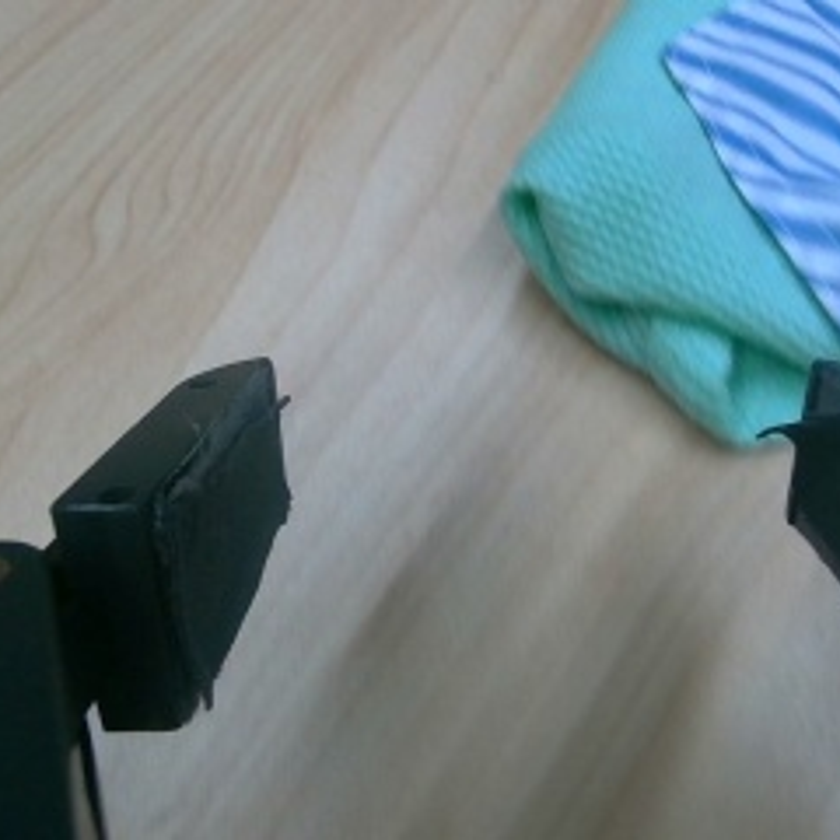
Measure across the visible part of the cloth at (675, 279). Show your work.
True size: about 7.8 cm
Edges: (591, 62), (740, 444)
Apparent size = sqrt((740 - 591)^2 + (444 - 62)^2) = 410 px
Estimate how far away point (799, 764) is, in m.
0.11
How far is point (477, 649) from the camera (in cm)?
12.1
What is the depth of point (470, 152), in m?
0.17
